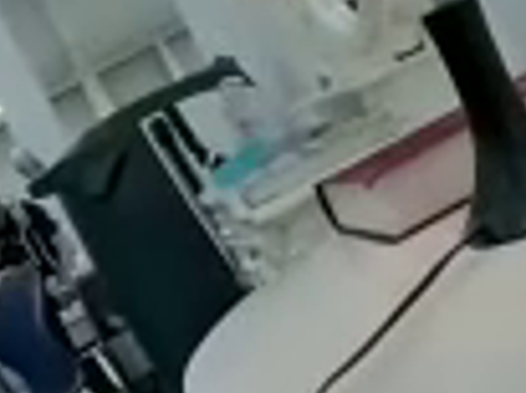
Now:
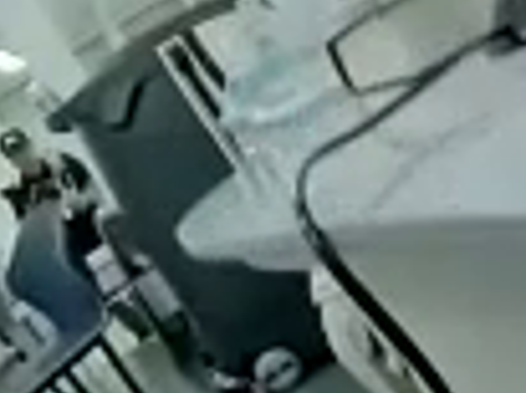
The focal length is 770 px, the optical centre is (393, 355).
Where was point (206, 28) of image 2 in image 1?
[189, 105]
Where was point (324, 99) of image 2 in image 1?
[306, 211]
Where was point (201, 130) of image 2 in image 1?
[183, 209]
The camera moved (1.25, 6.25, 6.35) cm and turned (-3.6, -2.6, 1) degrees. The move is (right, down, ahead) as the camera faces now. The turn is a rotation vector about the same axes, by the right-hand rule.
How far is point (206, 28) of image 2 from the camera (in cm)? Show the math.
In image 1: (189, 105)
Lens distortion: too large to triangulate
Depth by eye ≈ 195.1 cm
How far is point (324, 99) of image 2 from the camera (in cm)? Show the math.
In image 1: (306, 211)
Lens distortion: too large to triangulate
Depth by eye ≈ 99.7 cm
